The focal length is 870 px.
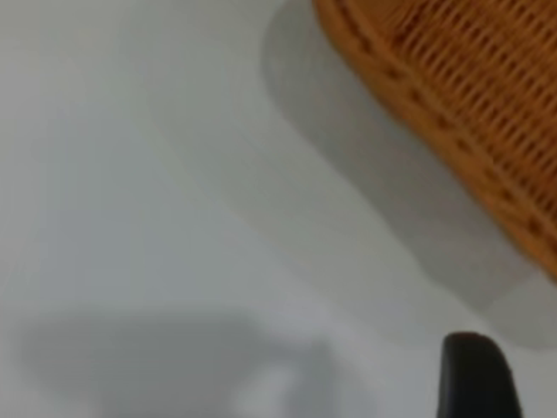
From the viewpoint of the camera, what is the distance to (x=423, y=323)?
377 mm

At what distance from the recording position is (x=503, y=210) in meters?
0.293

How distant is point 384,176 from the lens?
0.386m

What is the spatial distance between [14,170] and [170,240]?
0.070m

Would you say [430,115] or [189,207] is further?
[189,207]

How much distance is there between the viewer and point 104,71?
14.97 inches

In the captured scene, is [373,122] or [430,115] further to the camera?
[373,122]

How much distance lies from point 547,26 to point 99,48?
0.202 metres

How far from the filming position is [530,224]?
11.60 inches

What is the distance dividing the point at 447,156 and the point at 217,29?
0.462ft

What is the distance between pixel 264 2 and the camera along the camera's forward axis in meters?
0.394

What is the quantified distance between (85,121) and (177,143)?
0.130ft

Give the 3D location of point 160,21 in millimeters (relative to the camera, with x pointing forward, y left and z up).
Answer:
(387, 52, 83)

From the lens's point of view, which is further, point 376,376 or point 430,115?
point 376,376

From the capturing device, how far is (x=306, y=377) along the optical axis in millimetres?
368

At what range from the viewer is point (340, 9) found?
0.300 metres

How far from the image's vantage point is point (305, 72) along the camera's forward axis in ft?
1.280

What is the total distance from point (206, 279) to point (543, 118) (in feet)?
0.548

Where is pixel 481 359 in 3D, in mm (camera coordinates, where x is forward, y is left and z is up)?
(115, -27, -20)

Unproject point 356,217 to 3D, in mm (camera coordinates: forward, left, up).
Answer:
(382, -34, -4)
